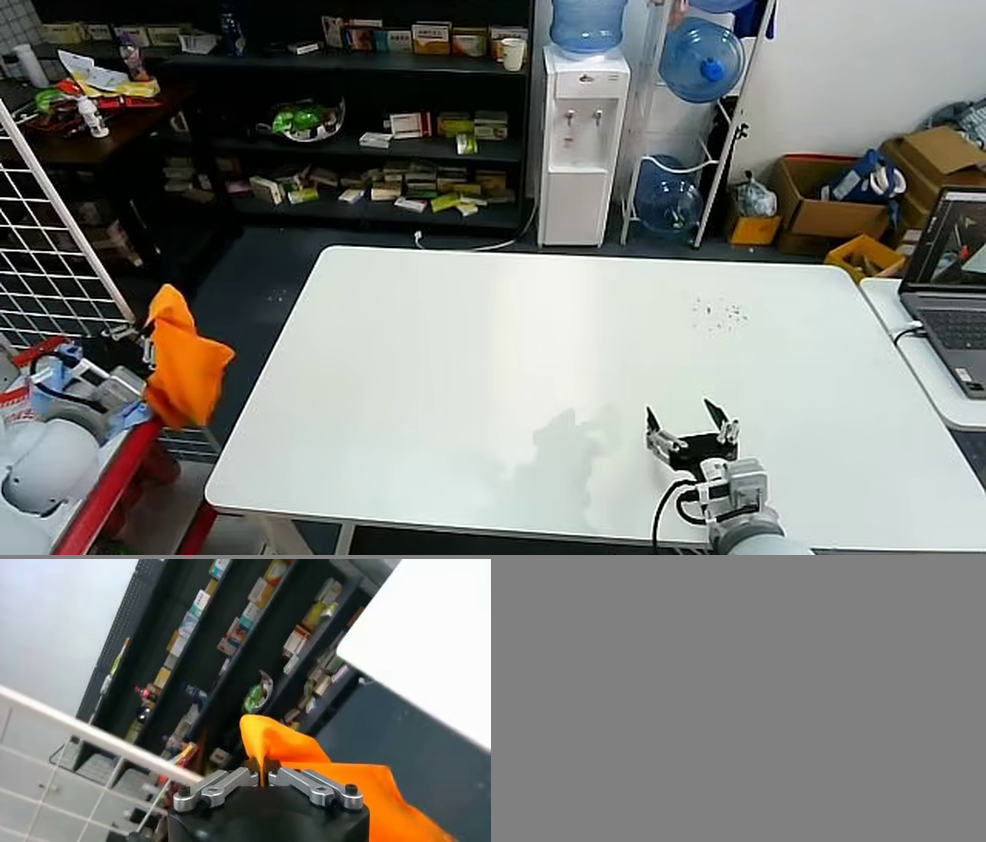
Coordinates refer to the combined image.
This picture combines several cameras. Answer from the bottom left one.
[request] Give the depth of the spot at (60, 583) relative to the camera. Use centimetres.
[reply] 163 centimeters
[request] How much is the distance from the spot at (172, 695) to the spot at (28, 655)? Use centimetres.
[reply] 105 centimeters
[request] How far away does the spot at (320, 669) sit from the point where this was shot? Use centimetres.
[reply] 175 centimeters
[request] Give the depth of the spot at (172, 695) relative to the camera. Use centimetres.
[reply] 198 centimeters
[request] Which object lies further away from the lens, the spot at (28, 655) or the spot at (399, 587)?
[reply] the spot at (28, 655)
[request] Along the viewing direction, how far away is the spot at (325, 692)? Use centimetres.
[reply] 174 centimeters
[request] please estimate depth for the spot at (386, 673)
Use centimetres.
[reply] 41 centimeters
